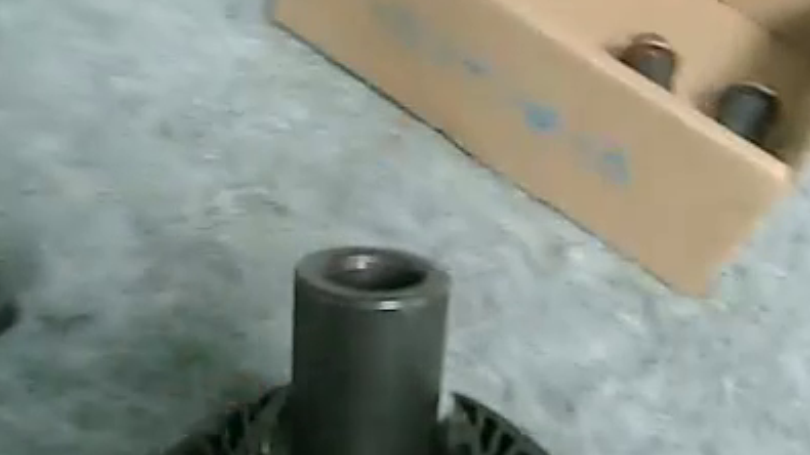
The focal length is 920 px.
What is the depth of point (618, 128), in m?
0.24
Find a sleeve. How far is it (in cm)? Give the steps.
Location: (370, 398)
Edges: (291, 399), (440, 410)
Apparent size = √((440 - 291)² + (410 - 399)²) = 149 px
Physical size ≈ 1.8 cm
Depth = focal length · physical size / apparent size = 920 · 1.8 / 149 = 11.1 cm
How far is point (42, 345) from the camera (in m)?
0.20
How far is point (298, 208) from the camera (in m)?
0.24
